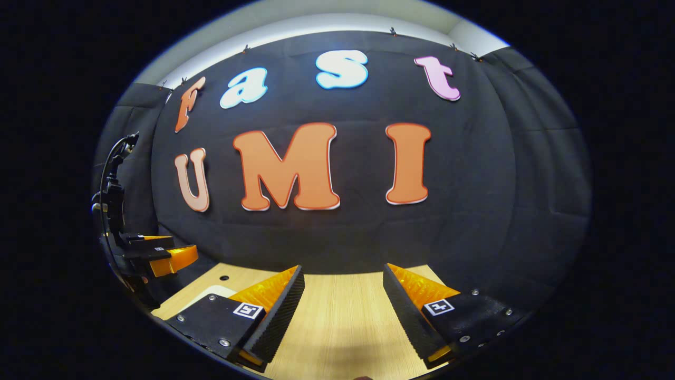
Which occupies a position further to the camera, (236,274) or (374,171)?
(236,274)

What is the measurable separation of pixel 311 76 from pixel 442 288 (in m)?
0.68

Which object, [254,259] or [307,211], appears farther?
[254,259]

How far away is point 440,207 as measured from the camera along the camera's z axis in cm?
55.7

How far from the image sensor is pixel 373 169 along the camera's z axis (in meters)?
0.53

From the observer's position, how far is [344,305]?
483 mm

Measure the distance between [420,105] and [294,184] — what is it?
1.801 ft

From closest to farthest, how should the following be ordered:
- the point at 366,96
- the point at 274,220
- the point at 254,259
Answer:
1. the point at 366,96
2. the point at 274,220
3. the point at 254,259

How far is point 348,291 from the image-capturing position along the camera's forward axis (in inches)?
22.21

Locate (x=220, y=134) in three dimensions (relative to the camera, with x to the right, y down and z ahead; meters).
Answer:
(-0.448, -0.262, 0.491)

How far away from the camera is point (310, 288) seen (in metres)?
0.59

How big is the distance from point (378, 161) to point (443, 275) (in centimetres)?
70.6

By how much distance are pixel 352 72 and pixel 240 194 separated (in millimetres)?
654

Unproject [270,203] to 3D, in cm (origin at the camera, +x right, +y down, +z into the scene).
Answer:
(-23.5, 3.6, 55.6)

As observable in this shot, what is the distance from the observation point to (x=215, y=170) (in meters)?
0.52

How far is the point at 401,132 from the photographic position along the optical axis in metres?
0.50

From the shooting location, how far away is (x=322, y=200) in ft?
1.79

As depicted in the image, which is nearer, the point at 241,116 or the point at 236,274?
the point at 241,116

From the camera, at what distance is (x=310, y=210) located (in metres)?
0.56

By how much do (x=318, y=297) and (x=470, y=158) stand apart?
87.0 cm

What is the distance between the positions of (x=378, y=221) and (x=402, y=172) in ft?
0.68

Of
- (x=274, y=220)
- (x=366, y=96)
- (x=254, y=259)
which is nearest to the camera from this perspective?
(x=366, y=96)

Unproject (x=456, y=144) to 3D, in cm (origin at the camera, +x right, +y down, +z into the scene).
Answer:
(45.7, -22.1, 50.7)
